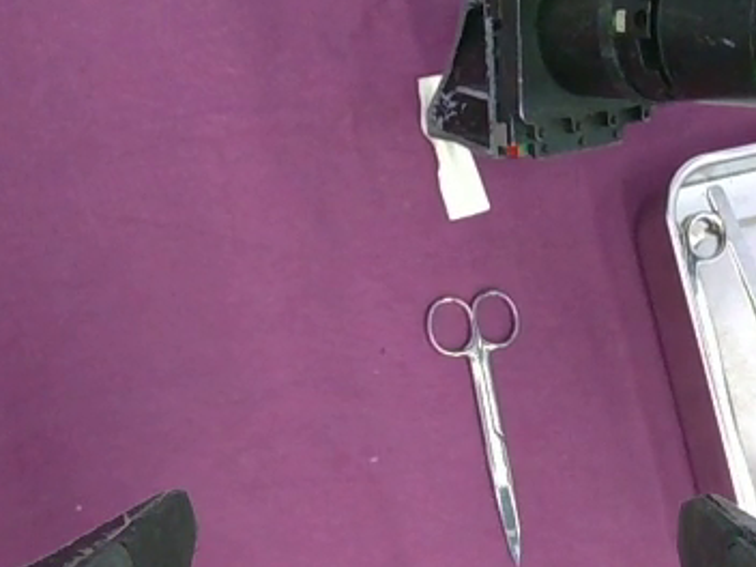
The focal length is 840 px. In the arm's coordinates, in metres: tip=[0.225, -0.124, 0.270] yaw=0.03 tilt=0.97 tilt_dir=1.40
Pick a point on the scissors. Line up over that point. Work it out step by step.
Scissors: pixel (475, 349)
Spot straight below the gripper: (297, 487)
Error right in the image ~ 0.089 m
Error up in the image ~ 0.069 m
Image right, in the arm's axes = (cos(yaw), sin(yaw)) = (cos(0.03), sin(0.03)) = (1.000, 0.030)
Image up, in the arm's axes = (-sin(yaw), cos(yaw)) = (-0.030, 1.000)
Move = error right * image right + error up * image up = 0.089 * (1.000, 0.030) + 0.069 * (-0.030, 1.000) = (0.087, 0.072) m
New position = tip + move = (0.225, -0.124) + (0.087, 0.072) = (0.312, -0.052) m
Distance to move = sqrt(0.087**2 + 0.072**2) = 0.113 m
Lined up before moving (within 0.02 m)? 0.113 >= 0.02, so no
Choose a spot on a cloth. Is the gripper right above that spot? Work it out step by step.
Cloth: pixel (117, 245)
Spot straight below the gripper: (297, 487)
Error right in the image ~ -0.082 m
Error up in the image ~ 0.110 m
Image right, in the arm's axes = (cos(yaw), sin(yaw)) = (cos(0.03), sin(0.03)) = (1.000, 0.030)
Image up, in the arm's axes = (-sin(yaw), cos(yaw)) = (-0.030, 1.000)
Move = error right * image right + error up * image up = -0.082 * (1.000, 0.030) + 0.110 * (-0.030, 1.000) = (-0.085, 0.108) m
New position = tip + move = (0.225, -0.124) + (-0.085, 0.108) = (0.140, -0.016) m
Distance to move = sqrt((-0.085)**2 + 0.108**2) = 0.137 m
Lined up (within 0.02 m)? 0.137 >= 0.02, so no
